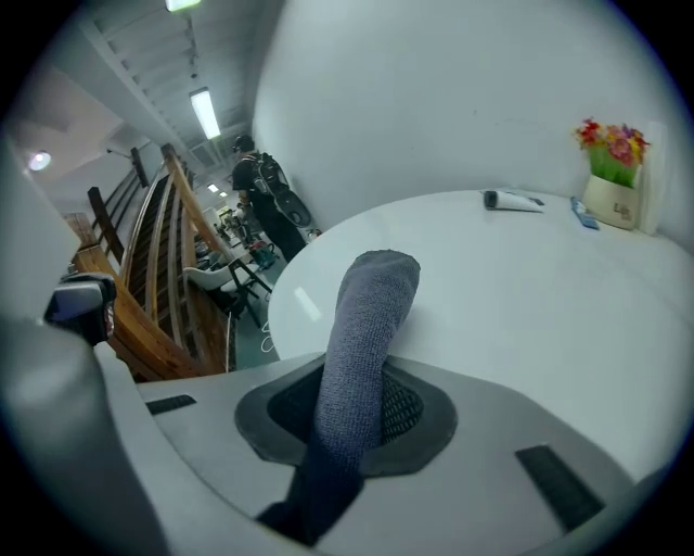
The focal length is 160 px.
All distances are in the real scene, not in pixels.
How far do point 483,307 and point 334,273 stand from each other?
197mm

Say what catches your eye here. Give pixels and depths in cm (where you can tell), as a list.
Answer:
- table [532,305]
- cloth [368,316]: 8.9 cm

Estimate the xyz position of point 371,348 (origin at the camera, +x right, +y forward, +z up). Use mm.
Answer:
(11, 76, -36)

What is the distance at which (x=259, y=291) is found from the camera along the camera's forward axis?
6.378ft

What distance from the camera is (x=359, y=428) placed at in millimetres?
65

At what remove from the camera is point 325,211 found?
1.42 meters

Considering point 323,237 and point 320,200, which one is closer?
point 323,237

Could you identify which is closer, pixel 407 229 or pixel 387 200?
pixel 407 229

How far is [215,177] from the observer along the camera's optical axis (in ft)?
9.55

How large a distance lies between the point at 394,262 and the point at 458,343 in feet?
0.27

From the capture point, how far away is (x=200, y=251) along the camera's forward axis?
187.8 centimetres

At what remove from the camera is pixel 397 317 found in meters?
0.10

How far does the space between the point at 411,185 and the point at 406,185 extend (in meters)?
0.03

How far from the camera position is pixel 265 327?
1.39 meters

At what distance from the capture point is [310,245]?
0.40 m

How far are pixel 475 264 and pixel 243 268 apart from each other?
59.99 inches

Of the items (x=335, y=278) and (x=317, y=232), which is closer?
(x=335, y=278)

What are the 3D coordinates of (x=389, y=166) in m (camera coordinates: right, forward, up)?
(0.176, 0.623, 0.466)
